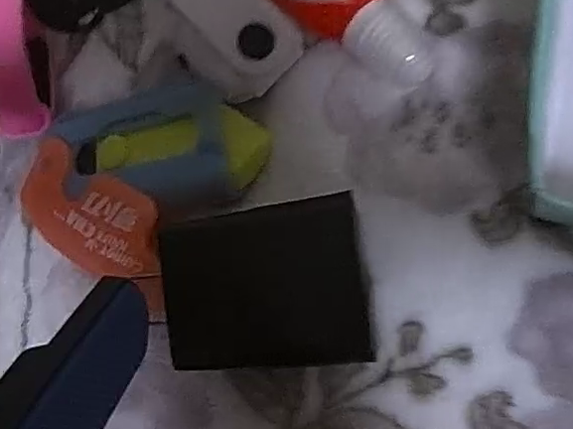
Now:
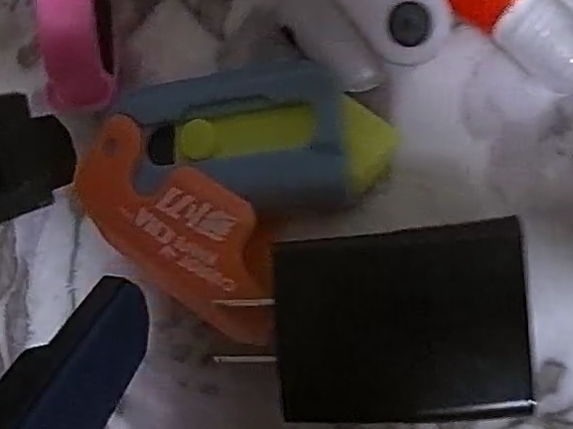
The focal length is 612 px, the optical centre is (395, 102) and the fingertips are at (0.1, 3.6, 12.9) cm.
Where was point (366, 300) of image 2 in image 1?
[229, 264]
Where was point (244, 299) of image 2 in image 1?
[147, 276]
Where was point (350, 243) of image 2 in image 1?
[215, 219]
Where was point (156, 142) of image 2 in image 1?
[81, 157]
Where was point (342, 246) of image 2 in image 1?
[209, 221]
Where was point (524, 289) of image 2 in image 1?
[359, 252]
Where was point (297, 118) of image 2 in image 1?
[184, 128]
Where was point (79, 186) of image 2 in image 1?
[25, 200]
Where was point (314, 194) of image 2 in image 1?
[201, 189]
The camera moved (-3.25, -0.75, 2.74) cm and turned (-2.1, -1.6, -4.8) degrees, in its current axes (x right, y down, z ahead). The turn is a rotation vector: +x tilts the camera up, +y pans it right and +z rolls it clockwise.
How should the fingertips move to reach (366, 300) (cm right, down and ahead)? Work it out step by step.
Match in image 1: (229, 264)
Lens distortion: significant, but it mostly cancels in the depth
Without the rotation = (229, 264) rotated by (2.1, 1.6, 4.8) degrees = (237, 226)
Parallax in x = 237 - 366 = -129 px
Pixels from centre = 237 - 395 = -158 px
Depth = (focal length · move right - pixels from centre · move ahead) / parallax = (612 · (-3.25) - (-158) · 2.74) / (-129) = (-1989 - (-432.92)) / (-129) = -1556.08 / (-129) = 12.1 cm
Right of the camera ≈ -0.6 cm
Down from the camera ≈ 4.1 cm
Offset = (right, down, depth) - fingertips = (-0.6, 4.1, 12.1) - (0.1, 3.6, 12.9) = (-0.7, 0.5, -0.8) cm
Would the fingertips close on that exact spot? yes
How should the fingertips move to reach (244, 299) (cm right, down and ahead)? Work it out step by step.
Match in image 1: (147, 276)
Lens distortion: too large to triangulate
Estimated depth ≈ 13.0 cm
Right of the camera ≈ -3.4 cm
Down from the camera ≈ 4.4 cm
Offset = (right, down, depth) - fingertips = (-3.4, 4.4, 13.0) - (0.1, 3.6, 12.9) = (-3.5, 0.8, 0.1) cm
Would the fingertips close on that exact spot? maybe
